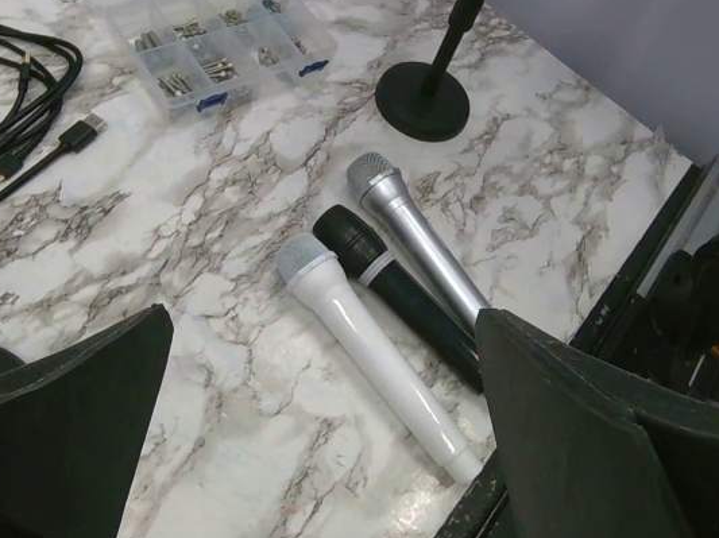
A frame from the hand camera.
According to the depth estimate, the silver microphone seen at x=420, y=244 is 474 mm from the camera.
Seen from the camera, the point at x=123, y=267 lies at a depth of 428 mm.
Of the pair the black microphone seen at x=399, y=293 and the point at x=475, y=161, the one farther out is the point at x=475, y=161.
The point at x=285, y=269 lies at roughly 427 mm from the camera.
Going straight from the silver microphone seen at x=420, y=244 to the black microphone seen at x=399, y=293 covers 55 mm.
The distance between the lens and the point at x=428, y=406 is 405 mm.
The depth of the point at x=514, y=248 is 538 mm.
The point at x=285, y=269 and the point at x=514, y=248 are 245 mm apart.
